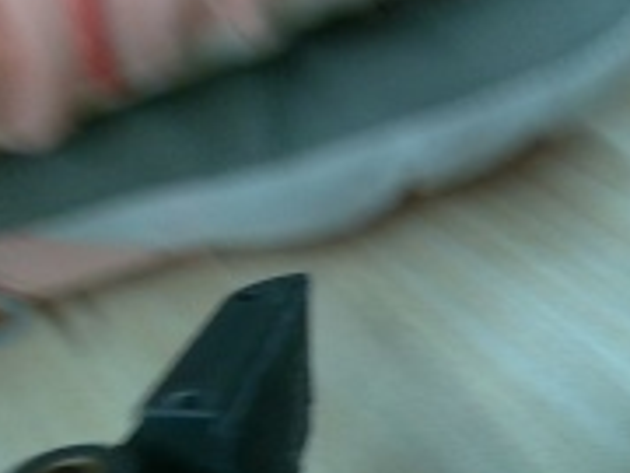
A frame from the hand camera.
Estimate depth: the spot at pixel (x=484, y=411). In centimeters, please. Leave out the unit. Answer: 11.9
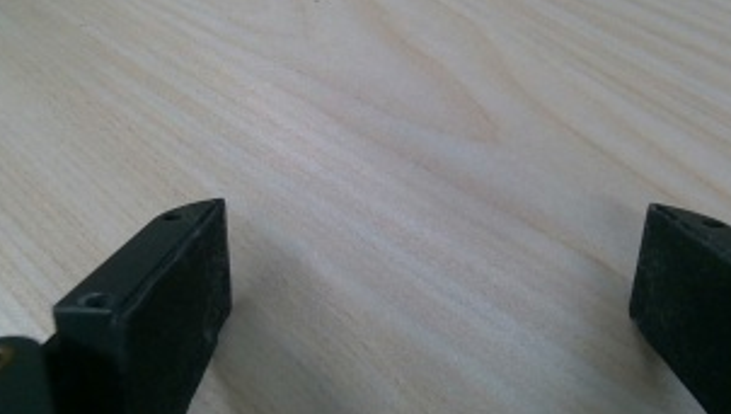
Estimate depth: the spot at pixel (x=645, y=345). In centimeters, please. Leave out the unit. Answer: 9.9
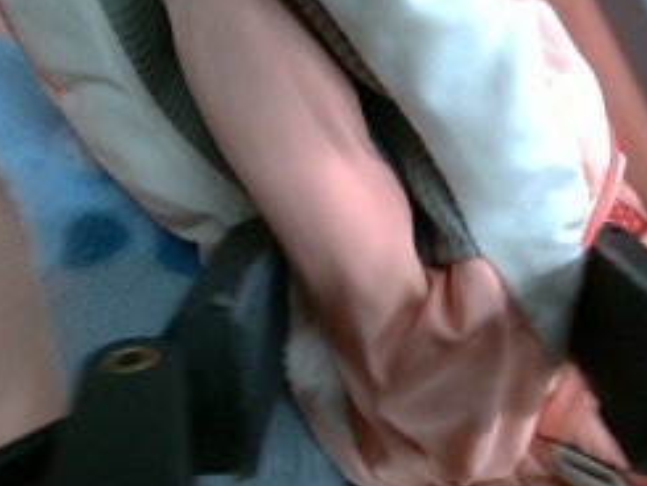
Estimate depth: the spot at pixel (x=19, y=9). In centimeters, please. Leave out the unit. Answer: 8.3
